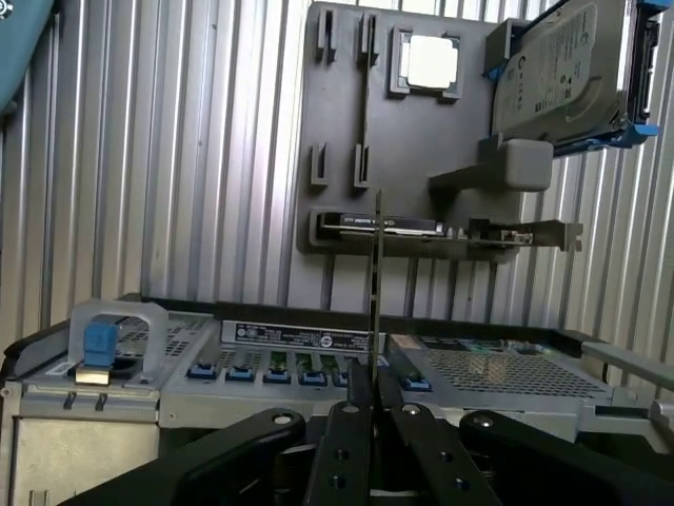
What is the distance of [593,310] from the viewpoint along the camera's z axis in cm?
41.6

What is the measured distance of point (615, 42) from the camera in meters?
0.24

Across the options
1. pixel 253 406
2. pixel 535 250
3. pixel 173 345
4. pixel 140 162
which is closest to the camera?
pixel 253 406

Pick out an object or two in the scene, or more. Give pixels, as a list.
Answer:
- ram (378, 285)

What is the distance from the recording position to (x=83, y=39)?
1.105 ft

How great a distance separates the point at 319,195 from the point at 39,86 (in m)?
0.24

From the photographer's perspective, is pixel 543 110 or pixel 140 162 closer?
pixel 543 110

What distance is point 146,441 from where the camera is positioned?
205mm

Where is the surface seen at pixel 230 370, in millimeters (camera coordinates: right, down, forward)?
(-60, 64, 233)

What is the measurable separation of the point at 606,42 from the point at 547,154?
0.08 meters

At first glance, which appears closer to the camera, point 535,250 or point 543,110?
point 543,110

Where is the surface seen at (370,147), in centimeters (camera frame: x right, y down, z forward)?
(3.0, -9.7, 36.5)

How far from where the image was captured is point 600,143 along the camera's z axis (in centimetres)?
25.0

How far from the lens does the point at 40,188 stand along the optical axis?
0.34 m

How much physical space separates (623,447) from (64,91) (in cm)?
53.8

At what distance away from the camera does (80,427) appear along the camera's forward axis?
0.20 meters

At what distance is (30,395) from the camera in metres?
0.20

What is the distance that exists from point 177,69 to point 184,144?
6.4 cm
